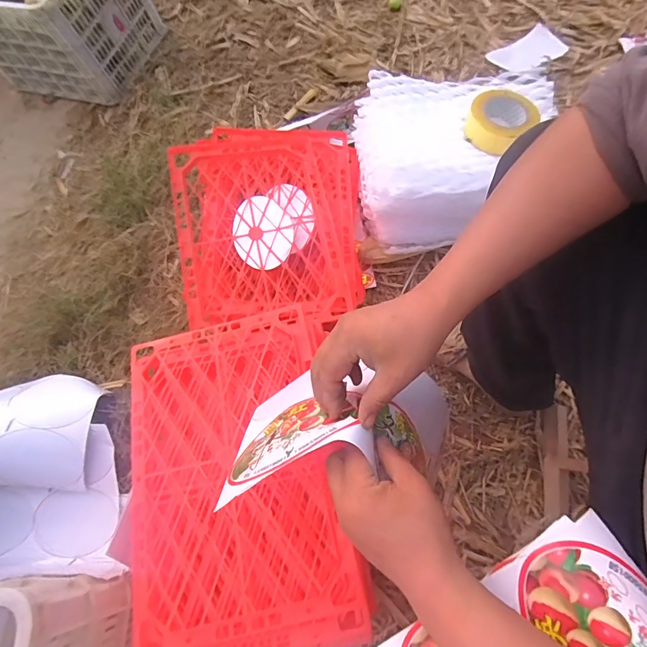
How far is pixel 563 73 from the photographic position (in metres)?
1.04

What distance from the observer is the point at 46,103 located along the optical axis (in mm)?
1167

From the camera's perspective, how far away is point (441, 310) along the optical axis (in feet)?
1.18

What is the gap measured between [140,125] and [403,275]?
748 millimetres

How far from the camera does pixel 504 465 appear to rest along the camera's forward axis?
29.52 inches

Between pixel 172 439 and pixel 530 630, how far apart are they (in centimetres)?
47.8

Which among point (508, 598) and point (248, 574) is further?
point (248, 574)

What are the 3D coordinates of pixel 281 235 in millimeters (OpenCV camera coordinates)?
(-80, -167, 781)

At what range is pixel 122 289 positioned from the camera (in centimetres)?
86.0

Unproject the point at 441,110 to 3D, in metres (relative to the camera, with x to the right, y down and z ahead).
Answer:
(0.225, -0.406, 0.786)

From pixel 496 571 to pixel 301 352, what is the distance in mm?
372

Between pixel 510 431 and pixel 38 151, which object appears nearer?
pixel 510 431

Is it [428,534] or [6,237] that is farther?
[6,237]

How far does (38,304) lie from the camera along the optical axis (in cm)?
86.2

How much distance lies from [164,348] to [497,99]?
0.72m

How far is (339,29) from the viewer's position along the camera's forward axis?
1.14m

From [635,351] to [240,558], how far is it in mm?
506

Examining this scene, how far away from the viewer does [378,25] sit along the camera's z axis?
1.15 metres

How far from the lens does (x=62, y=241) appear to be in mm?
962

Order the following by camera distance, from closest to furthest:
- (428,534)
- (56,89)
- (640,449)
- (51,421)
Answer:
(428,534), (640,449), (51,421), (56,89)

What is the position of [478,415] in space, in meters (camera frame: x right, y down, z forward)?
(0.290, 0.172, 0.771)

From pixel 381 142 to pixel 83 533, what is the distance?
871 mm

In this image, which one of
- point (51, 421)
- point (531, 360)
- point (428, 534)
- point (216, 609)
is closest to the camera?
point (428, 534)
